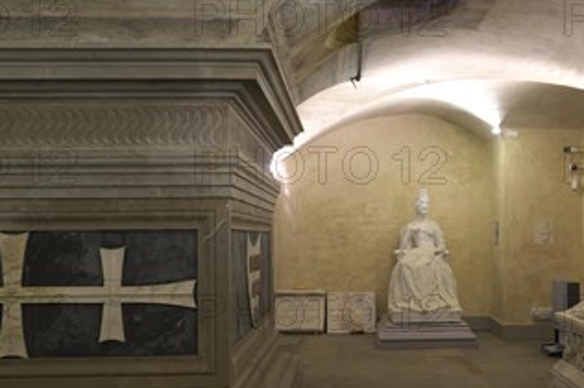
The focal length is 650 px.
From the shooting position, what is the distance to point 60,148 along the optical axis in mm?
3850

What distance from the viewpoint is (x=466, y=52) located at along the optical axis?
6523 mm

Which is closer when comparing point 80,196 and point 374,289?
point 80,196

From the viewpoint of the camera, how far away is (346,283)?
10.8m

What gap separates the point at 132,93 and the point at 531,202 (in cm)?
732

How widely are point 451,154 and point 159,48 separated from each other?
25.9 feet

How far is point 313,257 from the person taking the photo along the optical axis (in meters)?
10.9

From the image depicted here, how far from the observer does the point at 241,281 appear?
14.6 ft

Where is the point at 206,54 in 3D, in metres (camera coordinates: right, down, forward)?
(-0.45, -0.75, 3.66)

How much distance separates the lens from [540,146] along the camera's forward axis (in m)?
9.59

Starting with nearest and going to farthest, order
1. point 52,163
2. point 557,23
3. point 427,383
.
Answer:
point 52,163 → point 557,23 → point 427,383

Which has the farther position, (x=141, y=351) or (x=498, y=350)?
(x=498, y=350)

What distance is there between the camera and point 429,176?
426 inches

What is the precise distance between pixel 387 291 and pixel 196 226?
7.39m

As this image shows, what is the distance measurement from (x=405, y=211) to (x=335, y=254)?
138 cm

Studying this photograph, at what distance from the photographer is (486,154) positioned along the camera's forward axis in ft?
35.2

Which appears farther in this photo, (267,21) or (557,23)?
(557,23)

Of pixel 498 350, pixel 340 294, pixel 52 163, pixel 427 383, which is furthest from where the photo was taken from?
pixel 340 294

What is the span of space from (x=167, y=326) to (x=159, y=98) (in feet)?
4.24

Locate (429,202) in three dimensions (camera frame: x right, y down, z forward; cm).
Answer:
(232, 14, 1079)

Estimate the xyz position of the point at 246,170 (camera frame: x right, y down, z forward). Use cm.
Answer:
(-27, -14, 421)

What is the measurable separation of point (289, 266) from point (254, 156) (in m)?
6.38

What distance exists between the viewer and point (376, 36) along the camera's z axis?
603 centimetres
